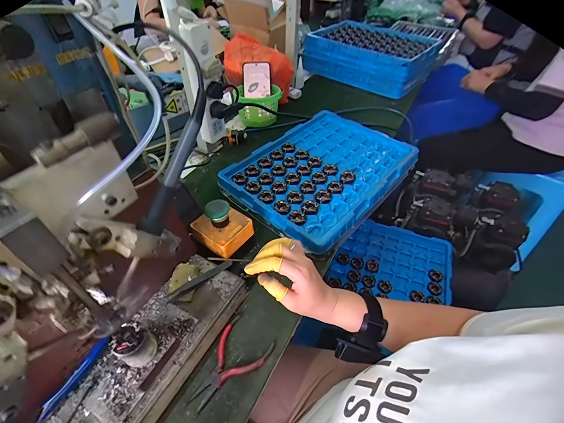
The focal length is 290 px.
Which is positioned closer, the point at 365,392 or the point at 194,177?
the point at 365,392

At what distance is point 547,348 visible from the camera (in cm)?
21.5

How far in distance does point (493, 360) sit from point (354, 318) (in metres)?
0.189

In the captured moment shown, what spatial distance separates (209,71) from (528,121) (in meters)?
1.095

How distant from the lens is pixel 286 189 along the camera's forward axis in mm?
571

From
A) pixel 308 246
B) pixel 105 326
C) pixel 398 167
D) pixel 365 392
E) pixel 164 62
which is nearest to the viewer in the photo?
pixel 105 326

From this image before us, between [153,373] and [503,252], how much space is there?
945mm

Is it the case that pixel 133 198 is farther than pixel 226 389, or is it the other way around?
pixel 226 389

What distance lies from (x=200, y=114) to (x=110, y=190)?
4.03 inches

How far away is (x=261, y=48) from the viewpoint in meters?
0.786

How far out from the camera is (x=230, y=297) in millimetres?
400

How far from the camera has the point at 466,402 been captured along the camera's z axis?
0.221 metres

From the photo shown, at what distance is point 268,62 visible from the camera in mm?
790

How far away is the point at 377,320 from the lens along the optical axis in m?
0.404

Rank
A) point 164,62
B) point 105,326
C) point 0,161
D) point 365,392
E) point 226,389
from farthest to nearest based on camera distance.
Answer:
point 164,62 > point 226,389 > point 365,392 > point 105,326 > point 0,161

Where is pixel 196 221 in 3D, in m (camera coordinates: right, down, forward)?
(-0.139, 0.017, 0.471)

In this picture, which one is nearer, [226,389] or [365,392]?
[365,392]

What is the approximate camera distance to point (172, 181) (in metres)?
0.261

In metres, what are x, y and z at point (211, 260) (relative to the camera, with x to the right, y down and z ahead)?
(-0.110, 0.076, 0.447)

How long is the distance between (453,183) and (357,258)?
0.449 meters

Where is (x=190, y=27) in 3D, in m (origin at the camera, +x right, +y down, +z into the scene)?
(-0.156, -0.314, 0.494)

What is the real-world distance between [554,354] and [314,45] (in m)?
1.012

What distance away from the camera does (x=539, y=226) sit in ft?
4.264
